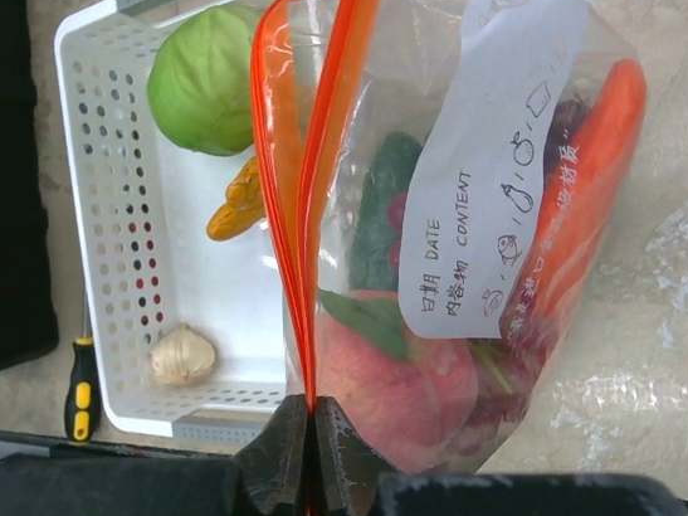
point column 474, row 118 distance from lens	0.168 meters
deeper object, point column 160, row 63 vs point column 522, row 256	Point column 160, row 63
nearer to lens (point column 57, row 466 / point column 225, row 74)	Point column 57, row 466
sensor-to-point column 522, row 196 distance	0.182 meters
